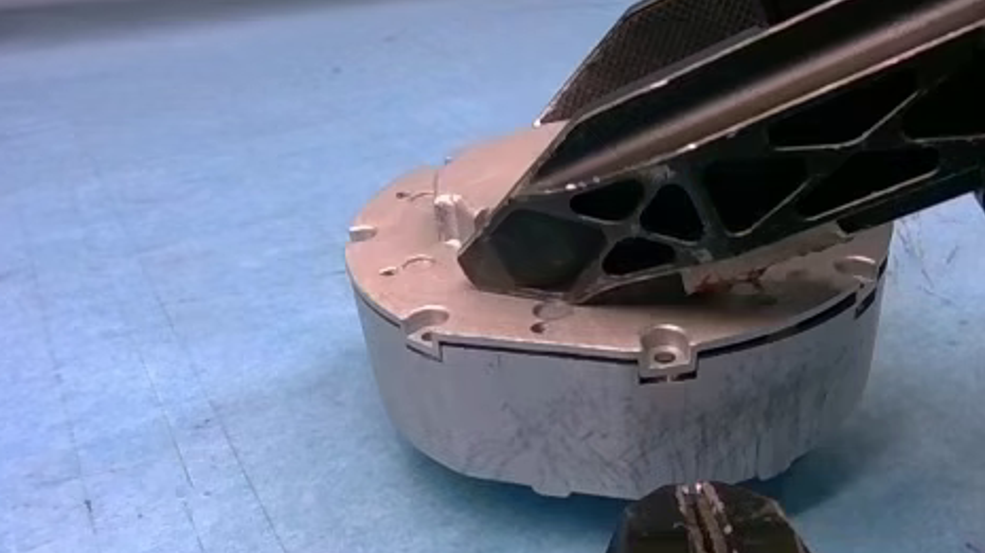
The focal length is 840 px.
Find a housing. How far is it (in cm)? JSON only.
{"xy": [619, 382], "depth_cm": 12.5}
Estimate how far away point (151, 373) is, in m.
0.184
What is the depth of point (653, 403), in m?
0.125
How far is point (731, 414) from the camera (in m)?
0.129
